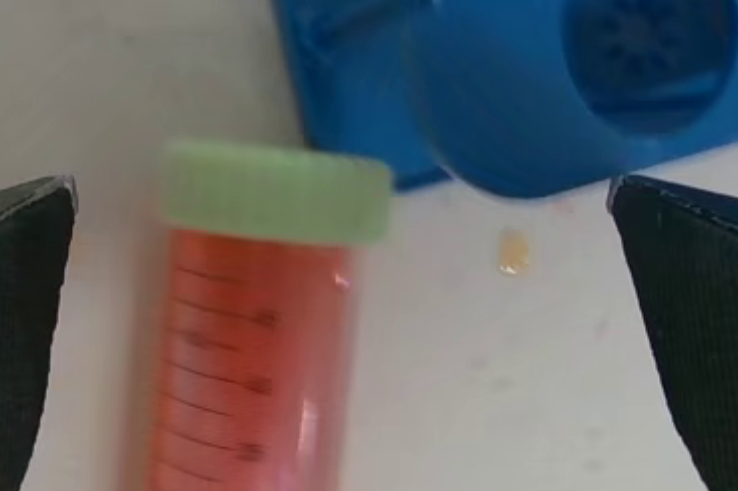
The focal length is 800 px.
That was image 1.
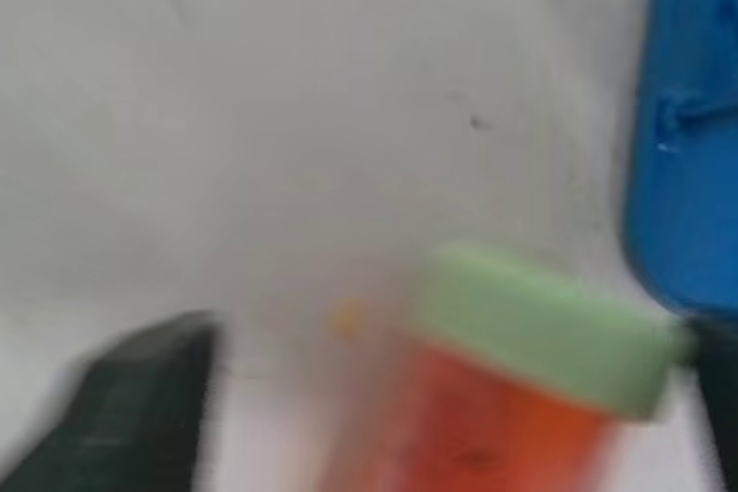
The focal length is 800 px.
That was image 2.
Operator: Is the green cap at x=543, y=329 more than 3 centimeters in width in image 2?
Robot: No.
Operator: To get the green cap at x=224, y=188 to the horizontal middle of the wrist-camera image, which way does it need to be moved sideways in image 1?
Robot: Right.
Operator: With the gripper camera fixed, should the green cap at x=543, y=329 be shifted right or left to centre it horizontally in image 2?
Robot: Left.
